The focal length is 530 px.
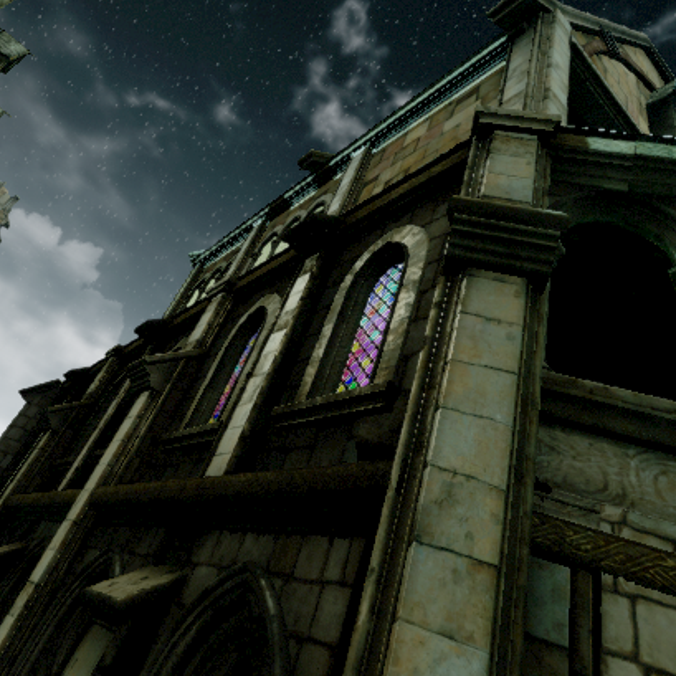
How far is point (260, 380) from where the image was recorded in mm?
5548

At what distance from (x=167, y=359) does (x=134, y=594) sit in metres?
3.78

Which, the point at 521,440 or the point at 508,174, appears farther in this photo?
the point at 508,174

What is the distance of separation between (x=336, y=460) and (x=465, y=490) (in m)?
1.56

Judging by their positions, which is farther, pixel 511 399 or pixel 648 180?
pixel 648 180

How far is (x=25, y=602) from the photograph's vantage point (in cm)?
599

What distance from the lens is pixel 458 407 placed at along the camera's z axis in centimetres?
300

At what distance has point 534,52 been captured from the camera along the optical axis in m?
8.03

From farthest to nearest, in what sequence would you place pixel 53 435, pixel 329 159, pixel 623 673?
1. pixel 329 159
2. pixel 53 435
3. pixel 623 673

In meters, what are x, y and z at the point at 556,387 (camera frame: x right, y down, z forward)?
(1.38, 0.29, 3.50)

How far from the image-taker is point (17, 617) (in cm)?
592

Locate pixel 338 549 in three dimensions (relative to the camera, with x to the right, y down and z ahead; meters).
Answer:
(0.00, 1.20, 3.30)

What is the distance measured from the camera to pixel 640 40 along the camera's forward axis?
13.1 metres

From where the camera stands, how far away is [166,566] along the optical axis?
476 centimetres

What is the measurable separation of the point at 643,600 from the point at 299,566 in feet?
5.98

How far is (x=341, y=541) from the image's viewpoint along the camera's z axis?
3315 millimetres

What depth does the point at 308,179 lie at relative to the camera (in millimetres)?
13446

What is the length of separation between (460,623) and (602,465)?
1.48 meters

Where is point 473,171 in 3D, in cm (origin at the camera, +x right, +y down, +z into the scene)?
(123, -152, 465)

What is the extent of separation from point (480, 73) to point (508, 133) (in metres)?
5.90

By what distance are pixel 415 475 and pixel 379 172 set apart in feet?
28.5

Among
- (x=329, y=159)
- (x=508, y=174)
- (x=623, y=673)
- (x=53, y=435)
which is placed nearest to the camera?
(x=623, y=673)
